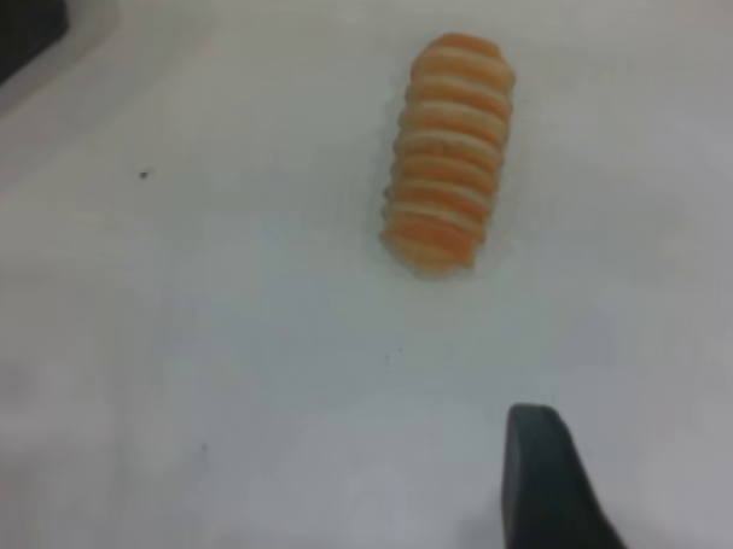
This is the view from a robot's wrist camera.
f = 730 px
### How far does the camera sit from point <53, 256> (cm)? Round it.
It's about 45 cm away.

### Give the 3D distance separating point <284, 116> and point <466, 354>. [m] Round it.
About 0.19 m, straight-line.

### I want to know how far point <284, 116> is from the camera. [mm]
That's 471 mm.

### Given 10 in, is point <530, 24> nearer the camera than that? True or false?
false

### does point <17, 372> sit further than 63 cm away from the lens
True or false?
false

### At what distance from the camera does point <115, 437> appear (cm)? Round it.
Depth: 41 cm.

